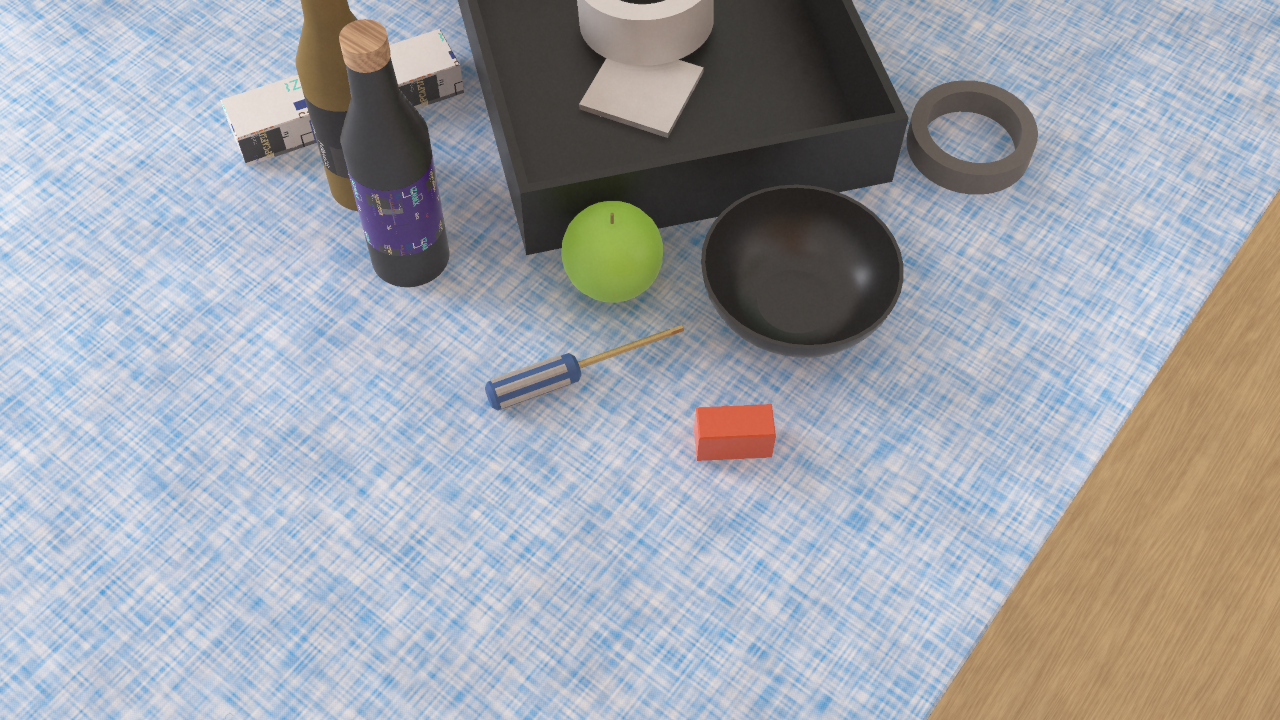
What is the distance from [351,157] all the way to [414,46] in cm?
23.5

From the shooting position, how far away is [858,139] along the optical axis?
1.052m

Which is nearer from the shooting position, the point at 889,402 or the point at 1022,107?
the point at 889,402

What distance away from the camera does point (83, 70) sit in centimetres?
116.4

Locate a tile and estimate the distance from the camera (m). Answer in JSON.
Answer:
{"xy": [642, 94], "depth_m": 1.145}

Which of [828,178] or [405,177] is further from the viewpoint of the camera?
[828,178]

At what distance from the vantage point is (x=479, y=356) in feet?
3.335

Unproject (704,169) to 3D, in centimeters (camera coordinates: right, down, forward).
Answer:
(4.8, -14.3, 103.5)

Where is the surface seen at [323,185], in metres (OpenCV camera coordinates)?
(-0.252, -0.139, 1.101)

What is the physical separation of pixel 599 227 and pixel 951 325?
0.901 ft

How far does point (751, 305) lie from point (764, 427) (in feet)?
0.408

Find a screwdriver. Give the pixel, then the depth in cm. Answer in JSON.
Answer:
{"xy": [553, 374], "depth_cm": 98.3}

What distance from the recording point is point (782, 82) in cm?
116.2

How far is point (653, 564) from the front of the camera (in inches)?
36.60

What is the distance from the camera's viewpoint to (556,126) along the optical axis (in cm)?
113.3

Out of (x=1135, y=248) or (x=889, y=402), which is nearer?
(x=889, y=402)

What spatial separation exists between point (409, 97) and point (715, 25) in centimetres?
27.3

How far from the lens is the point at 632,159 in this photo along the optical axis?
3.658 feet

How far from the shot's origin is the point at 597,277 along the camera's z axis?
99.6 cm
